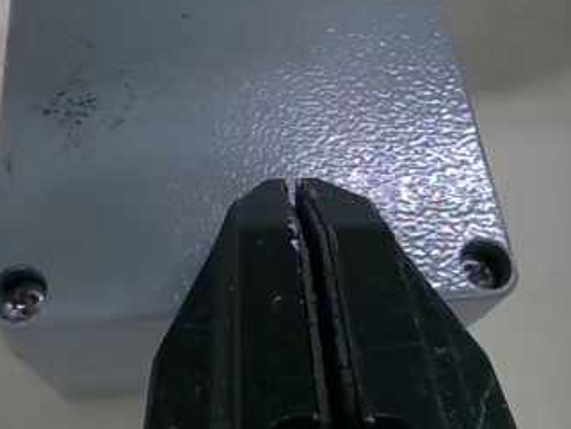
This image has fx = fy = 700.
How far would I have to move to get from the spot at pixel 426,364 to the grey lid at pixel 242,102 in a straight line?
approx. 5.8 cm
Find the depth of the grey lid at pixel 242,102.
approx. 11.1 cm
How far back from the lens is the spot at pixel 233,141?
approx. 10.8 cm
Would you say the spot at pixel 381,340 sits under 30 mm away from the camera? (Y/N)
N
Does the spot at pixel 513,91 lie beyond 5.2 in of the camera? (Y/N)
Y
